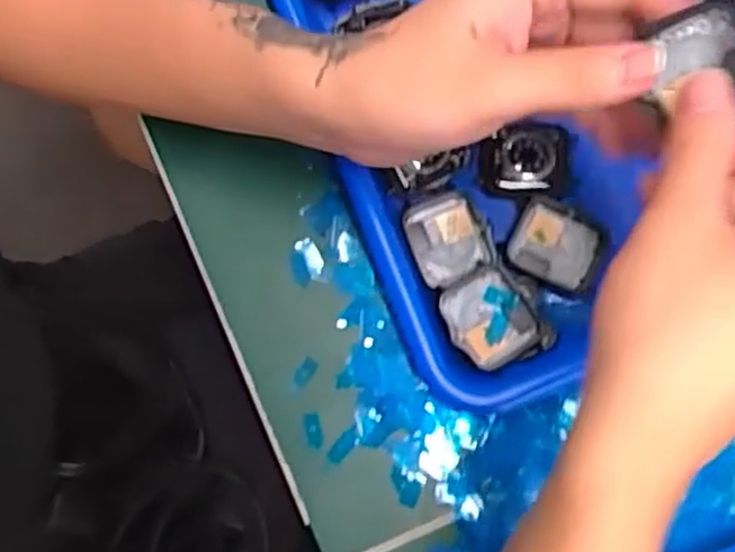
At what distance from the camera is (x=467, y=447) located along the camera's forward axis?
0.366 metres

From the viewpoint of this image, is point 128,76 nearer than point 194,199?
Yes

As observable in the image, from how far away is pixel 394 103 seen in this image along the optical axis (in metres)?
0.278

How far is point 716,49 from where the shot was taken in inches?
10.37

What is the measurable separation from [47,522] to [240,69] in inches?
10.20

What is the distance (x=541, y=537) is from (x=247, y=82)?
199 millimetres

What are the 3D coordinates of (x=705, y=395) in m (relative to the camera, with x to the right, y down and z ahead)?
(0.097, 0.034, 0.226)

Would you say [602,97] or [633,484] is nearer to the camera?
[633,484]

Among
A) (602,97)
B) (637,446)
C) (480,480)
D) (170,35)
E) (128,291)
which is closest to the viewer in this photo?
(637,446)

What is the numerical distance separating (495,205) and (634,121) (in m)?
0.087

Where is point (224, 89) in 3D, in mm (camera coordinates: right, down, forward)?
(-58, -75, 318)

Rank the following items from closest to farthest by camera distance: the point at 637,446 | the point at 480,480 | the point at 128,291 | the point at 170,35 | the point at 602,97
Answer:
the point at 637,446
the point at 602,97
the point at 170,35
the point at 480,480
the point at 128,291

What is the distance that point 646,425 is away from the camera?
232 millimetres

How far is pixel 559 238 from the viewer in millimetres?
377

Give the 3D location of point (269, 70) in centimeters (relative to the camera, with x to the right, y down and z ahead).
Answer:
(-3.8, -7.9, 30.4)

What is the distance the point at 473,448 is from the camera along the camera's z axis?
0.366 metres

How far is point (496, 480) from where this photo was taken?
36.4 cm

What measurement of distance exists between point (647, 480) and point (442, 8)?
17.2 centimetres

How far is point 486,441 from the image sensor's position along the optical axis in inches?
14.41

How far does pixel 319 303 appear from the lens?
0.382m

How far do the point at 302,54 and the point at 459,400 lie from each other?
0.161 metres

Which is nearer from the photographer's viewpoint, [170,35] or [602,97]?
[602,97]

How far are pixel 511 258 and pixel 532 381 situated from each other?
0.059 m
